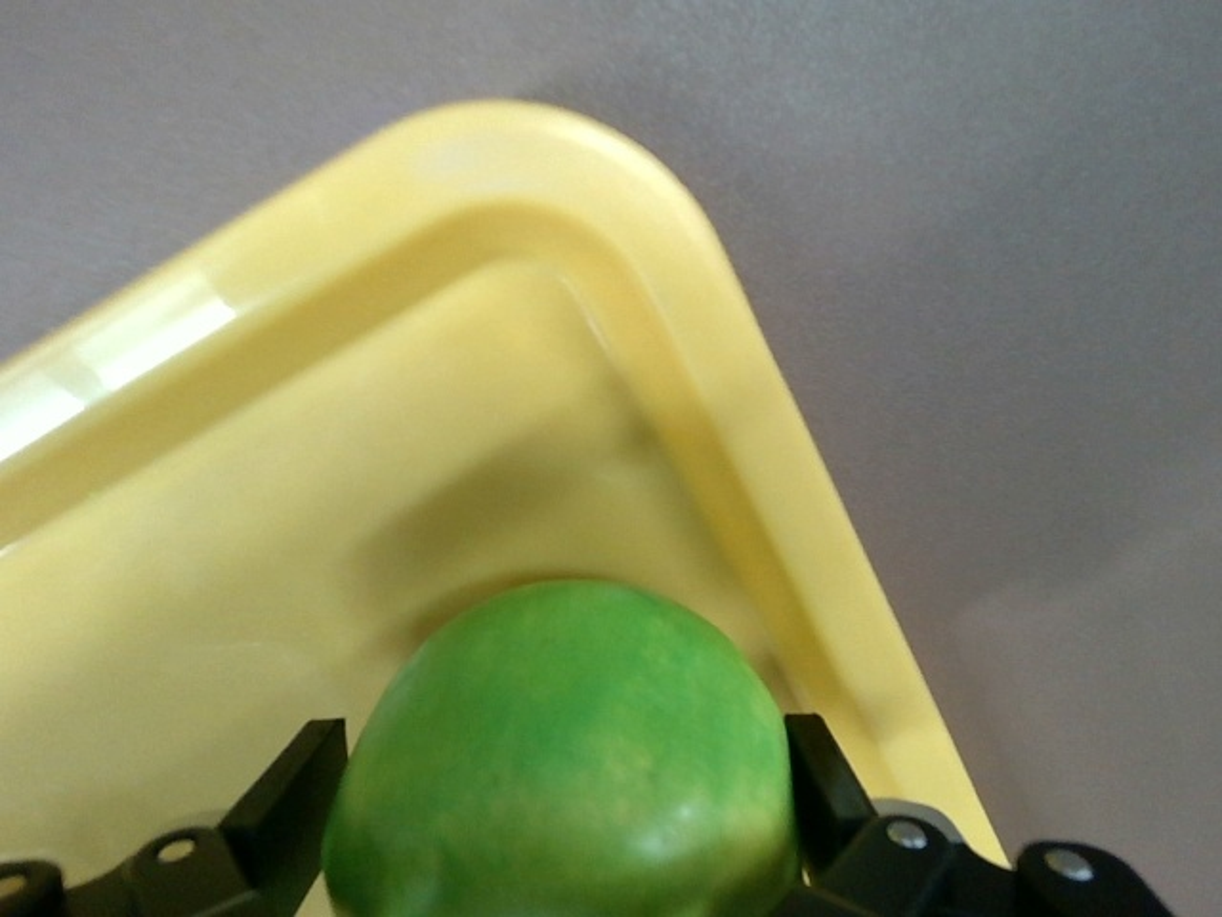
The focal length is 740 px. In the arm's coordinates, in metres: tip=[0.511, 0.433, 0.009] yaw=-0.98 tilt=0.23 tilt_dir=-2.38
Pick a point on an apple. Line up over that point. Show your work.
Apple: at (569, 761)
Going straight down, the gripper lands at: (567, 695)
Error right in the picture ≈ 0.002 m
Error up in the picture ≈ 0.037 m (as if seen from straight overhead; perspective puts the point's pixel below the landing spot)
Picture right, in the arm's axes = (cos(yaw), sin(yaw)) = (cos(-0.98), sin(-0.98)) = (0.557, -0.830)
Picture up, in the arm's axes = (-sin(yaw), cos(yaw)) = (0.830, 0.557)
Move = error right × picture right + error up × picture up = 0.002 × (0.557, -0.830) + 0.037 × (0.830, 0.557) = (0.032, 0.019) m
New position = tip + move = (0.511, 0.433) + (0.032, 0.019) = (0.543, 0.452) m
Distance to move = √(0.032² + 0.019²) = 0.037 m
Lined up before the move (within 0.02 m)? 0.037 ≥ 0.02, so no
